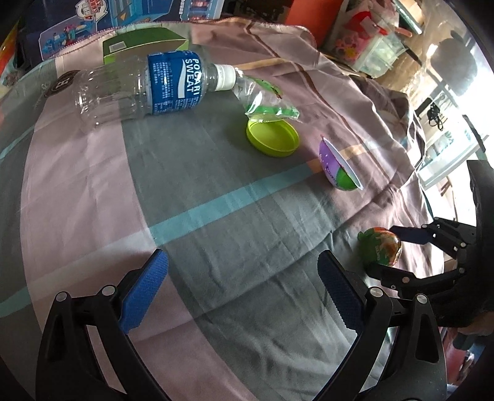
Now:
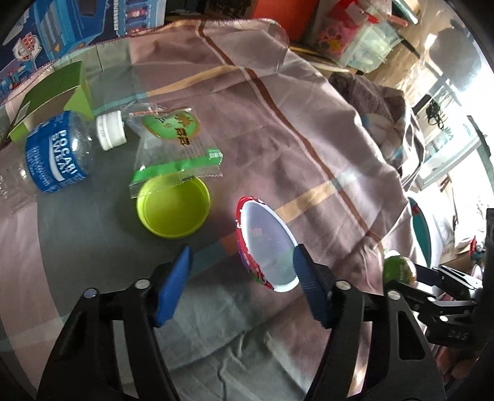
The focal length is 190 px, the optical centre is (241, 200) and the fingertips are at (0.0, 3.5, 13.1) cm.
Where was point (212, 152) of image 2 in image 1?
[293, 108]
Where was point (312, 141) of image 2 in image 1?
[346, 118]
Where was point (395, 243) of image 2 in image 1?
[410, 194]
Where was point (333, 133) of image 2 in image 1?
[358, 116]
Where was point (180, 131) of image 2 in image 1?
[274, 90]
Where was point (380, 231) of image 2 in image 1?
[399, 183]
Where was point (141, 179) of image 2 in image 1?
[253, 111]
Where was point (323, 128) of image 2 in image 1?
[352, 111]
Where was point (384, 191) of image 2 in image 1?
[397, 160]
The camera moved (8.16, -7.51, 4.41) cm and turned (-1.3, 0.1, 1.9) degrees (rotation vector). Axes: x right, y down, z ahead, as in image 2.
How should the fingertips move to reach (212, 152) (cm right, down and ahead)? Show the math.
Same point in image 1: (293, 108)
Lens distortion: too large to triangulate
Depth: about 15.2 cm
Right of the camera = (x - centre x) * depth / focal length = (212 - 241) * 15.2 / 190 = -2.3 cm
Down from the camera = (y - centre y) * depth / focal length = (152 - 200) * 15.2 / 190 = -3.8 cm
Offset = (right, down, depth) - fingertips = (-2.3, -3.8, 15.2) - (0.0, 3.5, 13.1) = (-2.3, -7.3, 2.1) cm
Between the fingers? no
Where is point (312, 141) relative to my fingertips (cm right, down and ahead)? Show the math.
Same point in image 1: (346, 118)
Lens distortion: too large to triangulate
Depth: about 21.1 cm
Right of the camera: about 8.6 cm
Down from the camera: about -7.1 cm
Offset = (right, down, depth) - fingertips = (8.6, -7.1, 21.1) - (0.0, 3.5, 13.1) = (8.6, -10.6, 8.0) cm
Between the fingers? no
